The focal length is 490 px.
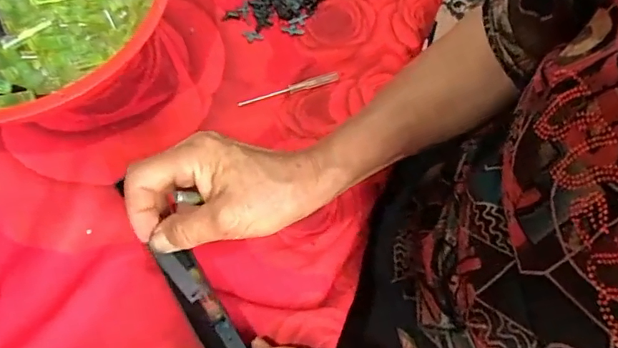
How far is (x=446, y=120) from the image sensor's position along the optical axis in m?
0.352

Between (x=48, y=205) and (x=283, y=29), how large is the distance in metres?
0.249

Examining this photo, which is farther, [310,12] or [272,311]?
[310,12]

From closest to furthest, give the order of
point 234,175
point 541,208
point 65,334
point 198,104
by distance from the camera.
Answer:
1. point 541,208
2. point 234,175
3. point 65,334
4. point 198,104

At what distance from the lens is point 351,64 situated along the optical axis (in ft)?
1.436

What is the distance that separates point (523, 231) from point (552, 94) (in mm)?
72

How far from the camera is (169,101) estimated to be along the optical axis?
40.4 cm

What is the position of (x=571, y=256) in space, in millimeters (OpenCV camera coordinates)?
(123, 39, 228)

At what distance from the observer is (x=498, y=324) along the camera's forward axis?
0.289m

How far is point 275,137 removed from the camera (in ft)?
1.273

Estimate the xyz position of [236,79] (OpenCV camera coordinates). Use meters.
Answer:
(-0.063, -0.083, 0.424)

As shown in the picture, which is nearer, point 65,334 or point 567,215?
point 567,215

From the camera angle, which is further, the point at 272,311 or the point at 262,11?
the point at 262,11

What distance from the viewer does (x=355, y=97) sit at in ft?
1.390

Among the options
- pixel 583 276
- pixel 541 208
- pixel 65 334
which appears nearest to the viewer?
pixel 583 276

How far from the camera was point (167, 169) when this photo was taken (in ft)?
0.903

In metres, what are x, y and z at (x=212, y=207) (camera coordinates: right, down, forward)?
(-0.055, 0.019, 0.280)

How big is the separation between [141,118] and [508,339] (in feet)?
1.023

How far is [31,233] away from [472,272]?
309mm

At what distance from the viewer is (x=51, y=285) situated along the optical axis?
0.336 metres

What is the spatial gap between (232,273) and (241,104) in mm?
147

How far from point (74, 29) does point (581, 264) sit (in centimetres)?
38.2

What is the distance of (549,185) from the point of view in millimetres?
242
